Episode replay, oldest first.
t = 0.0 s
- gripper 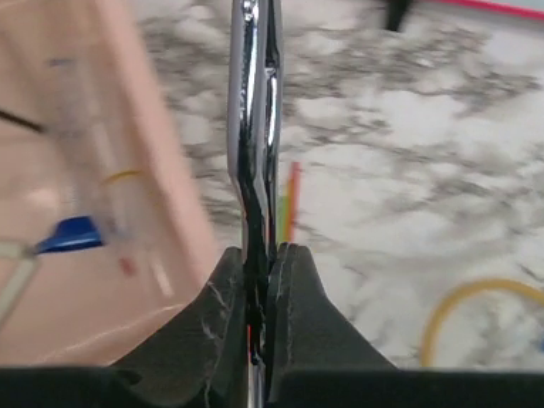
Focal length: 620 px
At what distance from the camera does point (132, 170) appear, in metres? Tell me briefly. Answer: Along the camera's viewing axis, point (132, 170) is 0.389 m out.
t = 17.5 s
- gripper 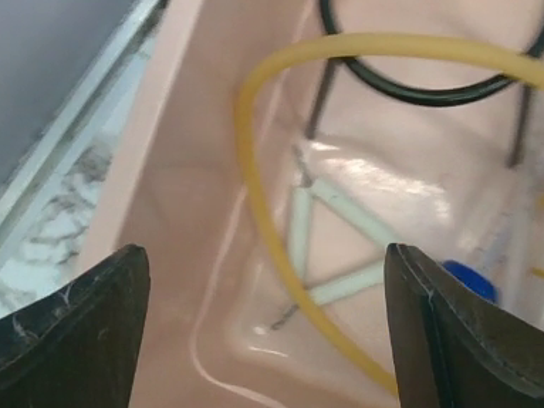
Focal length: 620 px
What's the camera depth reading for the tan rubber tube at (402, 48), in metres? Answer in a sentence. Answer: The photo places the tan rubber tube at (402, 48) at a depth of 0.195 m.
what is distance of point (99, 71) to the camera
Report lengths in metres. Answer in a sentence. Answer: The estimated depth of point (99, 71) from the camera is 0.385 m.
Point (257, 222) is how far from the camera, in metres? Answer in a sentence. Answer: Seen from the camera, point (257, 222) lies at a depth of 0.300 m.
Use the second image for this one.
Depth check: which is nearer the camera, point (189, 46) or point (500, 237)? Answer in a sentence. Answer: Measured from the camera, the closer of point (189, 46) and point (500, 237) is point (189, 46).
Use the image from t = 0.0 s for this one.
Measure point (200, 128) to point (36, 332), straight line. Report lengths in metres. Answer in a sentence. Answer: The actual distance between point (200, 128) and point (36, 332) is close to 0.169 m.
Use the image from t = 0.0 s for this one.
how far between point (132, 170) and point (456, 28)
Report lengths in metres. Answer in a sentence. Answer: The segment joining point (132, 170) and point (456, 28) has a length of 0.251 m.
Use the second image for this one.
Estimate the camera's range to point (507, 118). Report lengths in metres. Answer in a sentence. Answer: Seen from the camera, point (507, 118) lies at a depth of 0.311 m.
